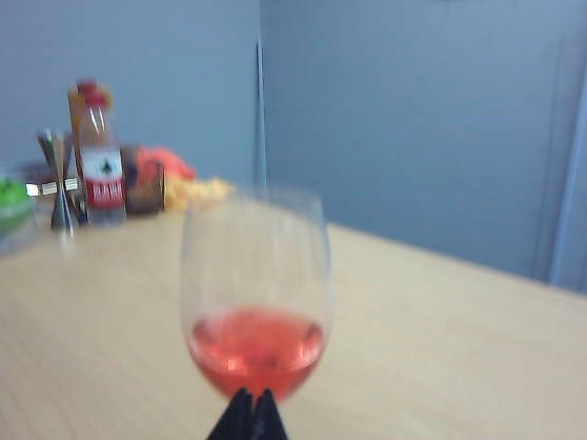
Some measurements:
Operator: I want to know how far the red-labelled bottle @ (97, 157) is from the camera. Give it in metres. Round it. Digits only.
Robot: 0.9
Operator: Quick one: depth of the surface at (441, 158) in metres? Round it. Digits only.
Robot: 2.0
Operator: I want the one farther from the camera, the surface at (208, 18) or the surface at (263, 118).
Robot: surface at (263, 118)
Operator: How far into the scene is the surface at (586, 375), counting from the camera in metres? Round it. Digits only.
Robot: 0.5
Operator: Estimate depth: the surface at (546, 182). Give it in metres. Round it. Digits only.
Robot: 1.7
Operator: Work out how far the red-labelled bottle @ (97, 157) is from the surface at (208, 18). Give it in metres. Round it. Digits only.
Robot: 1.6
